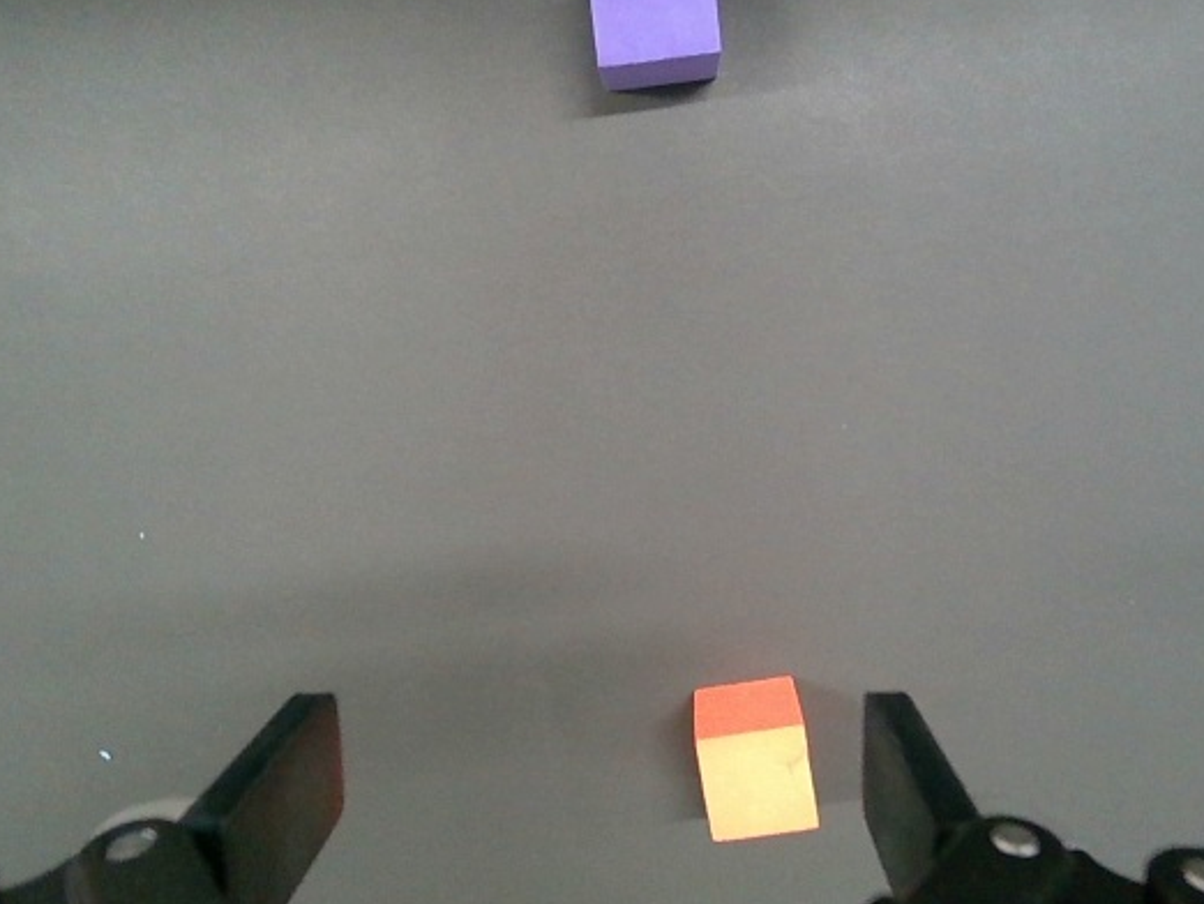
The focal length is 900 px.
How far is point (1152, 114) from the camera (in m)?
0.483
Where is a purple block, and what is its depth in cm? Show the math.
Location: (653, 1)
Edge pixels: (594, 16), (715, 1)
Apparent size = √((715 - 594)² + (16 - 1)²) = 122 px
Real size ≈ 6.0 cm
Depth = focal length × real size / apparent size = 900 × 6.0 / 122 = 44.3 cm
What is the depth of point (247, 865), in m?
0.119
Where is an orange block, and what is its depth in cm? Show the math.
Location: (746, 722)
Edge pixels: (741, 682), (765, 835)
Apparent size = √((765 - 741)² + (835 - 682)²) = 155 px
Real size ≈ 8.4 cm
Depth = focal length × real size / apparent size = 900 × 8.4 / 155 = 48.8 cm
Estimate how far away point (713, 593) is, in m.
0.536
